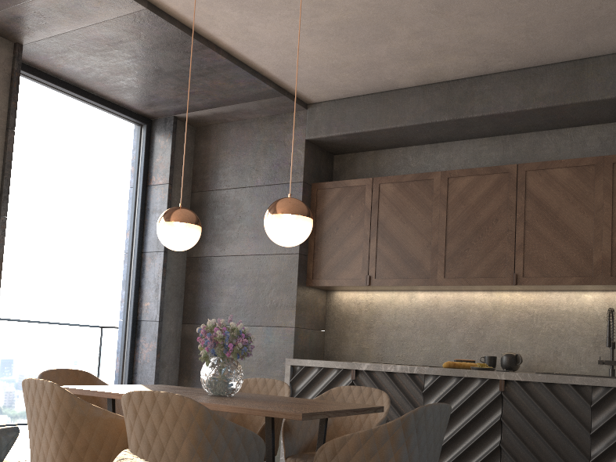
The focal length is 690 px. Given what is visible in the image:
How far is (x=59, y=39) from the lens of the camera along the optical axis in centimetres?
476

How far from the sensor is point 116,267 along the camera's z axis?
5859 millimetres

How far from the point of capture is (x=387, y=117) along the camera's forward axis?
5.42 metres

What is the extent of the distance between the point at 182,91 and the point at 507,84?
8.08ft

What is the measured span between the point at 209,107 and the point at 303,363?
229 centimetres

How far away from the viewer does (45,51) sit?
195 inches

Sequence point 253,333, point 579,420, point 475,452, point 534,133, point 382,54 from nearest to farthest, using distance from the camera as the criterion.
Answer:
1. point 579,420
2. point 475,452
3. point 382,54
4. point 534,133
5. point 253,333

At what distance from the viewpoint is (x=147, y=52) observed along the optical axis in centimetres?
488

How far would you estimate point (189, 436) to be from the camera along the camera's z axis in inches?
97.0

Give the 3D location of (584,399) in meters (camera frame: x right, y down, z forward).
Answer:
(1.71, 1.04, 4.23)

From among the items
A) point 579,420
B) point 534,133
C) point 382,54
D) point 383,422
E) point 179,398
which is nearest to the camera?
point 179,398

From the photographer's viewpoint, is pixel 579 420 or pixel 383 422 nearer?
pixel 383 422

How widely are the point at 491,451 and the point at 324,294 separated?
205cm

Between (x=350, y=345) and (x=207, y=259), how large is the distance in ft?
4.83

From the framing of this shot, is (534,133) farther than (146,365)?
No

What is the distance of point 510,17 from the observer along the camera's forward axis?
4.25 metres

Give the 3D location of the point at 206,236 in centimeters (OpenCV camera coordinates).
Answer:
(-91, 5, 616)

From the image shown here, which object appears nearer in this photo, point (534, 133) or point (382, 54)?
point (382, 54)

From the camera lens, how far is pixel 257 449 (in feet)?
8.69

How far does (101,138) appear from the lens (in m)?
5.81

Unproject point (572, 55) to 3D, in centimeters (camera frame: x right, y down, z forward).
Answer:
(175, -115, 472)

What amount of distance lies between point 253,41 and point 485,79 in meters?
1.67

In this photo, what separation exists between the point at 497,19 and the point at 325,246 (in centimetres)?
220
